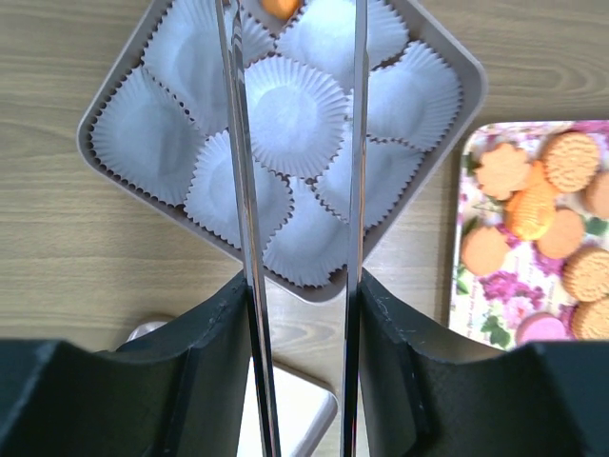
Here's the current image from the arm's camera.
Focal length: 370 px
Operator: Relative to where the tray at (425, 29) is, is the pink cookie at (540, 327) farther from the lens or closer to it?
Robot: farther
Operator: If the pink cookie at (540, 327) were picked up and set down at the tray at (425, 29), which way would it have moved across the image: left or right?
Robot: left
Operator: For a robot that picked up the orange cookie at (572, 156), which way would it carry it to reach the tray at (425, 29), left or right in the frame?
Robot: left
Operator: Would a finger opening of 70 millimeters be wide enough for the orange cookie at (572, 156)? True or false?
Robot: true
Operator: On screen, must the orange cookie at (572, 156) move down or up to reach the pink cookie at (540, 327)?
Robot: down
